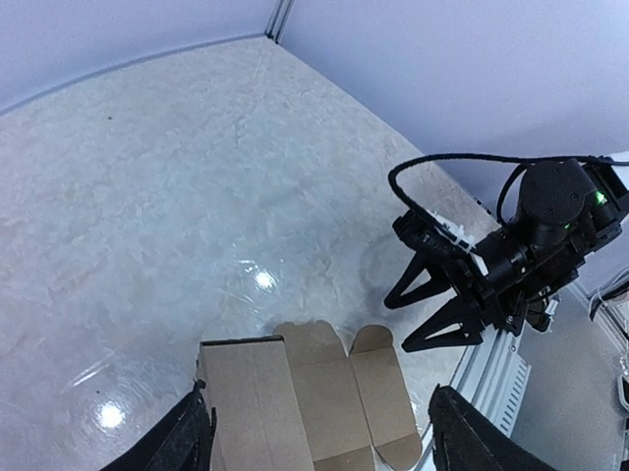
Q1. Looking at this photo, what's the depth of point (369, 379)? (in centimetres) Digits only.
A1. 35.0

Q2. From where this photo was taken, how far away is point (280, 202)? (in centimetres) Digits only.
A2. 45.0

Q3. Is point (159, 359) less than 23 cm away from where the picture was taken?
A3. No

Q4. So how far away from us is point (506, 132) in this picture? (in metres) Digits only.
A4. 0.590

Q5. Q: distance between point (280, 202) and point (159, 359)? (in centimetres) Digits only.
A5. 24.8

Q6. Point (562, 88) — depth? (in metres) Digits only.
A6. 0.477

